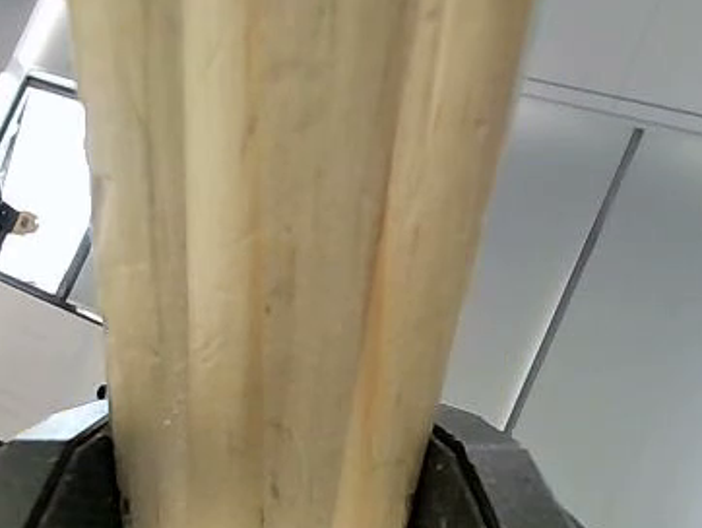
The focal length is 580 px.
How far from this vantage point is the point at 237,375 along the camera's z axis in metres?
0.069

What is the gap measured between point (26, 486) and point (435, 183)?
5.8 cm

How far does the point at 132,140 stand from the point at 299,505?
0.050m

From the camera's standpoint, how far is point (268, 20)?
62 millimetres

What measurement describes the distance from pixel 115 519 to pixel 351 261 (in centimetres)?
4.9

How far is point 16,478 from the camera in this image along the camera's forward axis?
6.3 centimetres

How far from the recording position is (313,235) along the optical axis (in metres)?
0.068

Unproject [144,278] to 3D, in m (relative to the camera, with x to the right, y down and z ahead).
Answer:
(-0.024, 0.002, 0.066)

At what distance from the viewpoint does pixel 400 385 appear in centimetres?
7.3

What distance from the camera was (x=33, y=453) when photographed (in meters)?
0.068

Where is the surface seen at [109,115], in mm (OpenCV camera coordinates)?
(-26, -16, 65)

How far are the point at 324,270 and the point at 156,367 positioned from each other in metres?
0.024

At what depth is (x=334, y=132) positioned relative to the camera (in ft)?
0.219

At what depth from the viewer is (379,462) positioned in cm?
7.6

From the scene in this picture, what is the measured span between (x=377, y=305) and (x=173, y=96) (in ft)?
0.105

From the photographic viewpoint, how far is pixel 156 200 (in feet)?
0.217

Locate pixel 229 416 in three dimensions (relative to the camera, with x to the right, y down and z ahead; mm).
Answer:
(-15, 19, 70)
